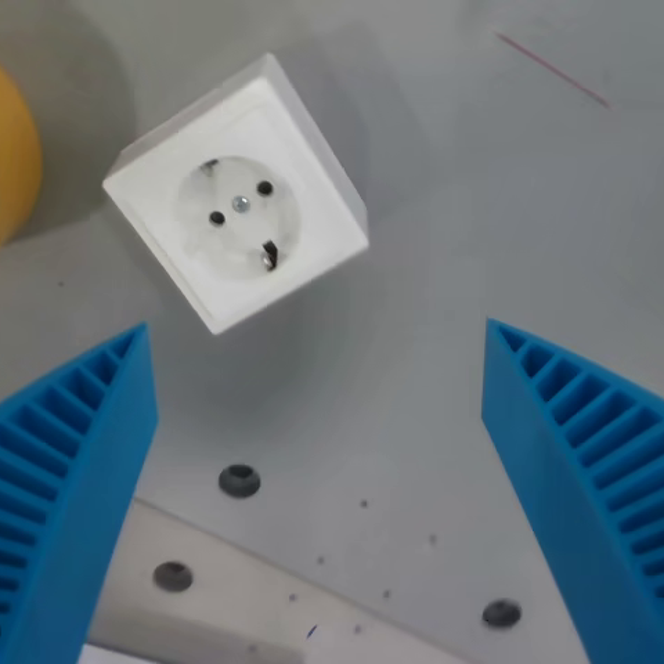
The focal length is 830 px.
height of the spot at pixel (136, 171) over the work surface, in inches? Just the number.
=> 1.8
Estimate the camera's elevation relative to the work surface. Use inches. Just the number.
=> 11.9
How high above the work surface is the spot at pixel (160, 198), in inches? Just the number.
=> 1.8
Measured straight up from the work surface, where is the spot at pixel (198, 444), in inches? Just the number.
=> 0.0
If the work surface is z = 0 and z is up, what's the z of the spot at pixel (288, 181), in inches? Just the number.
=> 1.9
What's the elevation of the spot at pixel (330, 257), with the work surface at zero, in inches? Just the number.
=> 1.9
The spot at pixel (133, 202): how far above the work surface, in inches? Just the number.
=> 1.8
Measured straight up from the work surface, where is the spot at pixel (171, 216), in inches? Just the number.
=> 1.9
